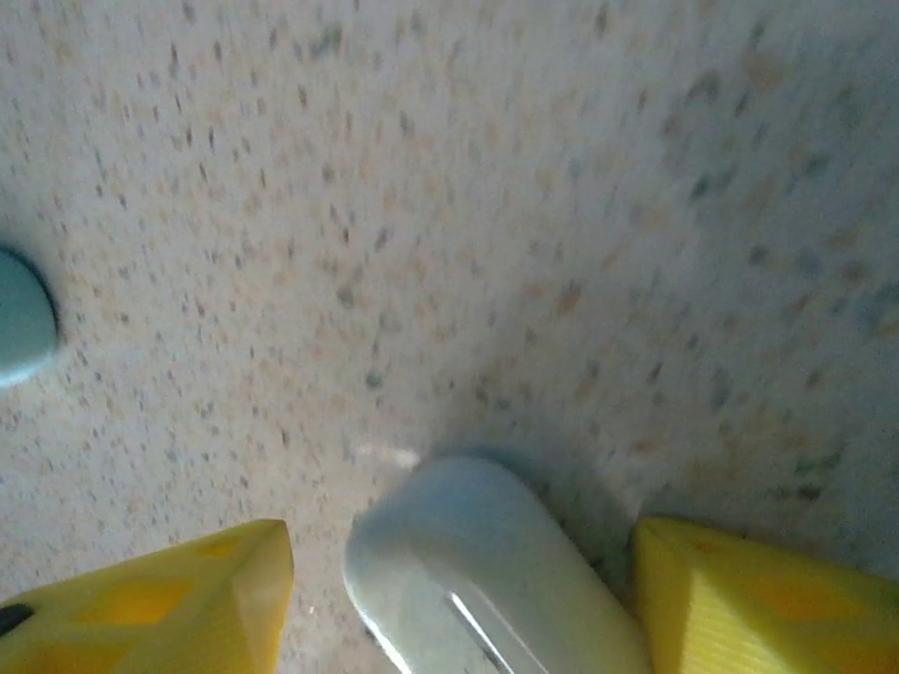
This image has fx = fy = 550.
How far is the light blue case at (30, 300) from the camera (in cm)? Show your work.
True span ≈ 3.3 cm
Opposite edges: (30, 260), (30, 375)
Span in pixels = 375 - 260 = 115 px
Depth = focal length × true span / span in pixels = 550 × 3.3 / 115 = 15.8 cm
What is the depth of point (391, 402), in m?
0.108
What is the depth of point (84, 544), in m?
0.192
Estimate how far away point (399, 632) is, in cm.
10.3
